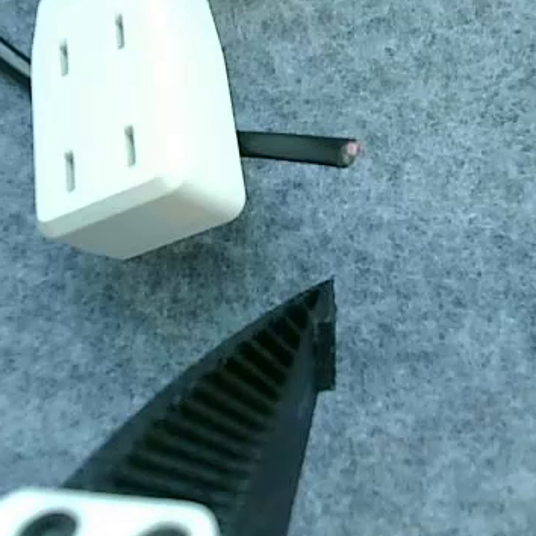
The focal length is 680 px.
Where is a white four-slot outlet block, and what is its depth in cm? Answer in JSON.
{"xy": [132, 109], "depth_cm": 10.0}
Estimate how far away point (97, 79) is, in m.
0.102
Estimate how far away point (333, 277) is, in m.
0.128
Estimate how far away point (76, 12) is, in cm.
10.6
